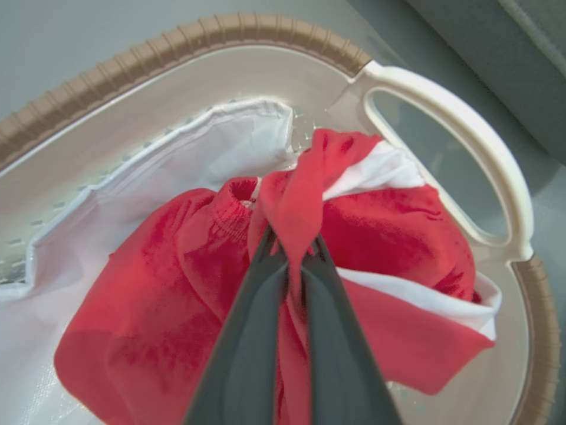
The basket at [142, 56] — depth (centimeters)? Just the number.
13.0
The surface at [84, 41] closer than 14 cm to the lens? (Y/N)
N
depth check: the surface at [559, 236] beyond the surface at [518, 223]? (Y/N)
Y
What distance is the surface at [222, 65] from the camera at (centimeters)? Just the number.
15.3
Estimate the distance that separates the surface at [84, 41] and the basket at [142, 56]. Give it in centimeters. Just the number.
18.8
